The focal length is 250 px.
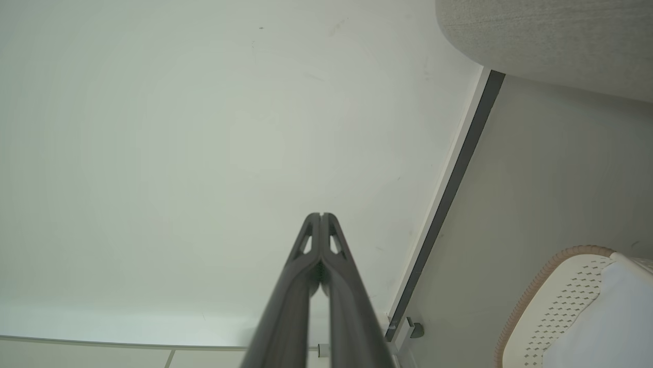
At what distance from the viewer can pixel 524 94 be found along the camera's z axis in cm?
57.7

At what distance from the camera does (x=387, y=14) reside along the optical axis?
1.850 ft

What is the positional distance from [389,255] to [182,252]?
2.362ft

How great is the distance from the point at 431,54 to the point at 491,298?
0.615 meters

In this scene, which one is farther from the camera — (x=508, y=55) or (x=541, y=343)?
(x=541, y=343)

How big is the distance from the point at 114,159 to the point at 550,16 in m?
0.877

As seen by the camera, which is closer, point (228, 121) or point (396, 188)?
point (228, 121)

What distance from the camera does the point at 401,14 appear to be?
566 millimetres

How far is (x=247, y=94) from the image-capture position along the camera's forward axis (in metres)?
0.618

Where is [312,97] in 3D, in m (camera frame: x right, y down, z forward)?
(-0.036, -0.208, 0.633)

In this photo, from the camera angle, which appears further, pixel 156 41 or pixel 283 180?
pixel 283 180

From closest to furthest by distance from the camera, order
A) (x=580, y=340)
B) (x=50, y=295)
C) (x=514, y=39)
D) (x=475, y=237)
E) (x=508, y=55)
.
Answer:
(x=514, y=39)
(x=508, y=55)
(x=580, y=340)
(x=475, y=237)
(x=50, y=295)

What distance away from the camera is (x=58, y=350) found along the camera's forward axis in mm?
910

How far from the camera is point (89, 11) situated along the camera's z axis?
50.9cm

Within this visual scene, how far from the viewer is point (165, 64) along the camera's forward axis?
57.3 centimetres

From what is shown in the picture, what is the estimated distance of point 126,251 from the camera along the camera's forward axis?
0.808 metres

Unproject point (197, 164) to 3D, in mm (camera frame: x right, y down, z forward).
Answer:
(-352, -53, 690)

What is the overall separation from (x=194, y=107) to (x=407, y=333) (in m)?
0.990

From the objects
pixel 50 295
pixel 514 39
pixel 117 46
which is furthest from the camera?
pixel 50 295

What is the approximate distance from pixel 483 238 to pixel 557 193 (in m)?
0.225

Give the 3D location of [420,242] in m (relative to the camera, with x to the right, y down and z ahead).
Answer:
(0.329, 0.203, 0.872)

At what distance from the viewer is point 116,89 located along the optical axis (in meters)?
0.586

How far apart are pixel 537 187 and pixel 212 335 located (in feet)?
4.216
